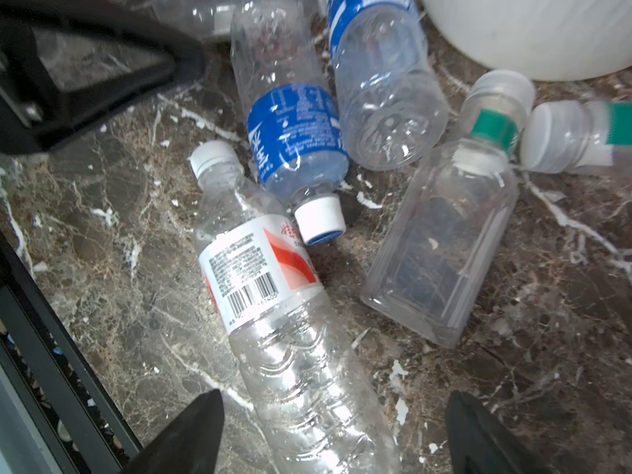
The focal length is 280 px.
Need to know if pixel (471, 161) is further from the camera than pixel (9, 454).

No.

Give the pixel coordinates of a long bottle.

(264, 270)

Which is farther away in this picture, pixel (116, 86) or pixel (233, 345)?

pixel (233, 345)

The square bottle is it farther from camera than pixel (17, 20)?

Yes.

